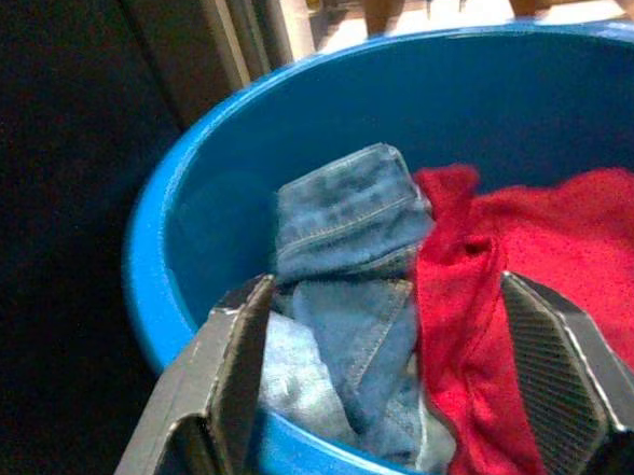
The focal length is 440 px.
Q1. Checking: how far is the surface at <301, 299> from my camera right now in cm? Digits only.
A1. 26.1

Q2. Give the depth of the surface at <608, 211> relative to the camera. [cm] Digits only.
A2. 25.5

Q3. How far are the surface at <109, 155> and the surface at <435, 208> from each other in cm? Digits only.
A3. 20.0

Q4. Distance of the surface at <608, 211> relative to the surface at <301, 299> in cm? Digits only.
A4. 19.1

